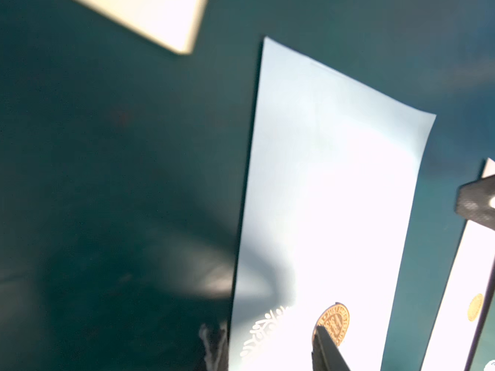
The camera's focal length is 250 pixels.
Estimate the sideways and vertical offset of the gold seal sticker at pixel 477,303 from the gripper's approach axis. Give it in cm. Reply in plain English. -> To center the gold seal sticker at pixel 477,303 on the tool axis, the gripper moves 18.7 cm to the right and 9.8 cm down.
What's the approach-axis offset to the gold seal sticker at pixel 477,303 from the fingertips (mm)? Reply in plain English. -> The gold seal sticker at pixel 477,303 lies ahead of the gripper tips, along the gripper axis, by 95 mm.
